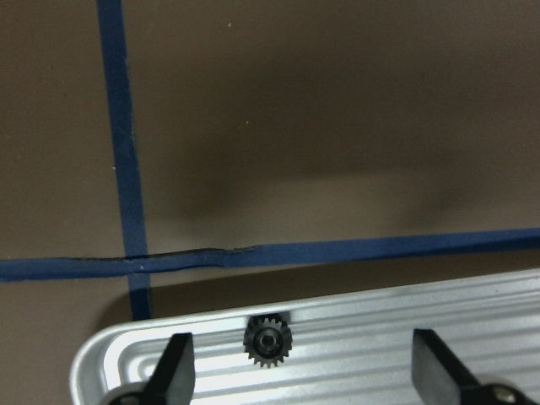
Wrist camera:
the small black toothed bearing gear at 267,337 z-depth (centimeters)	18.6
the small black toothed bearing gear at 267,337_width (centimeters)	2.3
